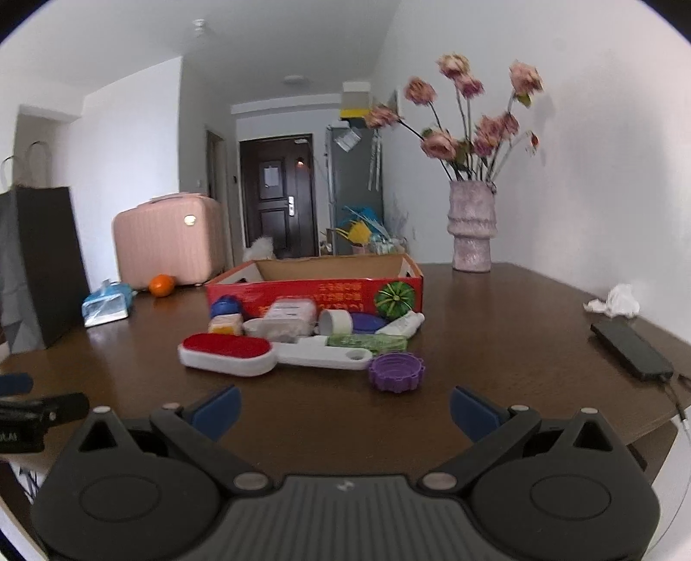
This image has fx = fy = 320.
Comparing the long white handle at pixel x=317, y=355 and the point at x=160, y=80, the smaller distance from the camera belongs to the long white handle at pixel x=317, y=355.
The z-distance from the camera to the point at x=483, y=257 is 78 cm.
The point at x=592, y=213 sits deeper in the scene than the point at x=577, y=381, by 26 cm.
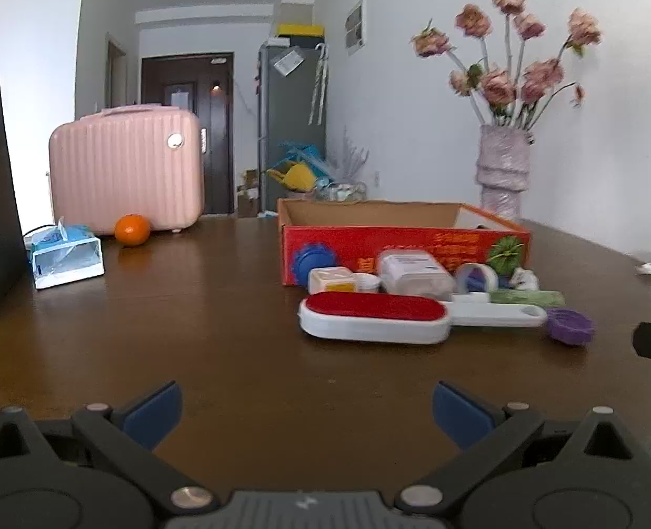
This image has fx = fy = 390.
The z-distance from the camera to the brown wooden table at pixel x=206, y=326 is 35 cm.
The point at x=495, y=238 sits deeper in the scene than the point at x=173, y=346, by 15 cm.
